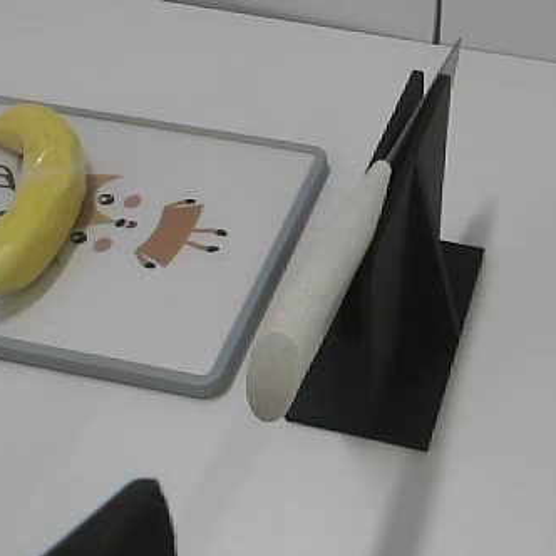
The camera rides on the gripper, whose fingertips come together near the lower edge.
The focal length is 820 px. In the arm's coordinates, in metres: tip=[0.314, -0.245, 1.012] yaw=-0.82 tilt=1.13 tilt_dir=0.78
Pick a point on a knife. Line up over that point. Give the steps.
Knife: pixel (317, 302)
Where the gripper would land: below the picture
Error right in the picture ≈ -0.026 m
Error up in the picture ≈ 0.143 m
Picture right, in the arm's axes = (cos(yaw), sin(yaw)) = (cos(-0.82), sin(-0.82)) = (0.682, -0.731)
Picture up, in the arm's axes = (-sin(yaw), cos(yaw)) = (0.731, 0.682)
Move = error right × picture right + error up × picture up = -0.026 × (0.682, -0.731) + 0.143 × (0.731, 0.682) = (0.087, 0.117) m
New position = tip + move = (0.314, -0.245) + (0.087, 0.117) = (0.401, -0.128) m
Distance to move = √(0.087² + 0.117²) = 0.146 m
Lined up to begin with (within 0.02 m)? 0.146 ≥ 0.02, so no
